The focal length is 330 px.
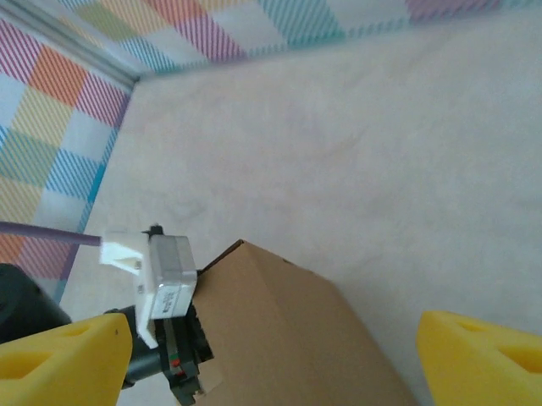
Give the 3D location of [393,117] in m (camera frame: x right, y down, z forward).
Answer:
(0.136, -0.094, 0.357)

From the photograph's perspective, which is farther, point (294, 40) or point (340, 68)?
point (294, 40)

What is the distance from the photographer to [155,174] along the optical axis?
1.892 feet

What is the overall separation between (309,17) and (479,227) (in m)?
0.328

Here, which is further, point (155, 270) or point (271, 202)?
point (271, 202)

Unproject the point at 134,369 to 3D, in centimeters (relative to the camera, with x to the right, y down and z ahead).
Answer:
(-9.6, 12.0, 23.9)

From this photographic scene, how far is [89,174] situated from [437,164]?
68.3 centimetres

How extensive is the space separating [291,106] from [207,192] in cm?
17.0

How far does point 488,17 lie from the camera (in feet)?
1.093

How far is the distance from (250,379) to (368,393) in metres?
0.077

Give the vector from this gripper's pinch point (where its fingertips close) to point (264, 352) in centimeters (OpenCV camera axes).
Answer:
(-0.3, 4.4, 8.3)

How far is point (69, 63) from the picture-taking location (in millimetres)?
664

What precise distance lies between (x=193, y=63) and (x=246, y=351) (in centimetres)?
57.5

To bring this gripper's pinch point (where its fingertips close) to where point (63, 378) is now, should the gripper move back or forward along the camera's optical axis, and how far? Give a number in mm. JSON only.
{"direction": "back", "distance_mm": 27}

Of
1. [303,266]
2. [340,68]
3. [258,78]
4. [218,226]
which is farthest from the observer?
[258,78]

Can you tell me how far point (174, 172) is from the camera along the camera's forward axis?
548mm

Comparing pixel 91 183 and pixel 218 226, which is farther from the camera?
pixel 91 183

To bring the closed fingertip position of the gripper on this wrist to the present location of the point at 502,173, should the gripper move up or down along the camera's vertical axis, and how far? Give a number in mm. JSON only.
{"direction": "up", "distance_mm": 61}

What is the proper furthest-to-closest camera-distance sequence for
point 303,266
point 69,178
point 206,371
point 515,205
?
point 69,178
point 303,266
point 515,205
point 206,371

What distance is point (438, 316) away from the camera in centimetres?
8.4

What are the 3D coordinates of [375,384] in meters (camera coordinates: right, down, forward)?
(0.072, 0.120, 0.219)

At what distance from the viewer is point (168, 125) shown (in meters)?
0.598

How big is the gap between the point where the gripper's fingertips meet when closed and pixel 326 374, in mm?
95

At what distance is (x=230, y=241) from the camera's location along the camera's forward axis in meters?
0.438

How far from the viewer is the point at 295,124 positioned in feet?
1.414

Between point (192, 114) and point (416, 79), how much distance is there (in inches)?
14.00

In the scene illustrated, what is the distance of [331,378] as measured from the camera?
6.66 inches
